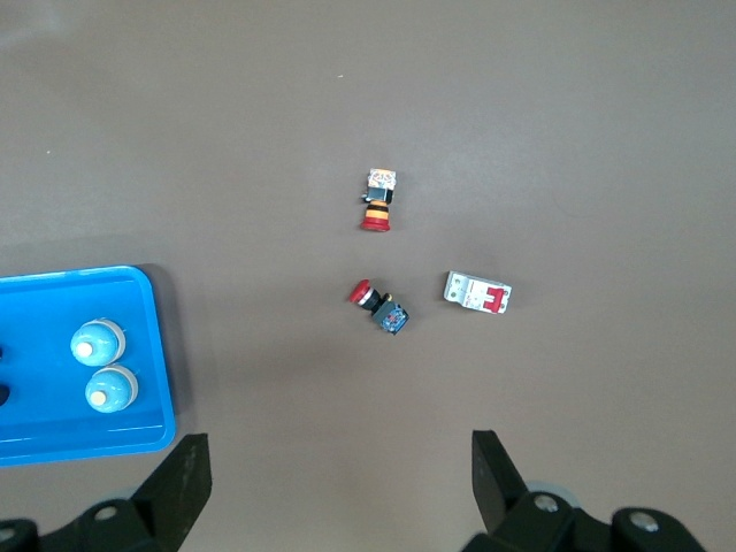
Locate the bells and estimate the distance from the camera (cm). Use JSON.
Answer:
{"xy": [98, 340], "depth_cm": 58.7}

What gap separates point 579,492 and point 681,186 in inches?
17.80

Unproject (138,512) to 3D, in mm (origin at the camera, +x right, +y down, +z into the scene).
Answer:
(-56, 56, 106)

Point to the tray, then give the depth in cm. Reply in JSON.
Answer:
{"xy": [69, 442], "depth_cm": 63.5}

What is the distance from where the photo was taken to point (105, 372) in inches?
23.65

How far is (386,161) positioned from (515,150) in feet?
0.557

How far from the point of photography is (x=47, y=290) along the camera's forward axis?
0.617 metres

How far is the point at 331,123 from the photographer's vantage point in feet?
1.916

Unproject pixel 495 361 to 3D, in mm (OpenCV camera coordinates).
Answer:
(174, 117, 621)

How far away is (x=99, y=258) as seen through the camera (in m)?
0.614

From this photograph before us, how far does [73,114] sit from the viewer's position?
58.9cm

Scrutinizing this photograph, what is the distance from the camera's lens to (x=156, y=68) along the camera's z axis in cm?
57.9

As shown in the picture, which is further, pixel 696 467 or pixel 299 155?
pixel 696 467

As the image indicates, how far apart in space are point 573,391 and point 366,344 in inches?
11.79

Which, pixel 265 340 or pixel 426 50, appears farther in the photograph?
pixel 265 340

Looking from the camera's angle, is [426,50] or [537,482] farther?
[537,482]

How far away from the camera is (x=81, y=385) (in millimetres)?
637

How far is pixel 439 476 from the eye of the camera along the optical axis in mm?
646

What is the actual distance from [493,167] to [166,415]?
558 mm
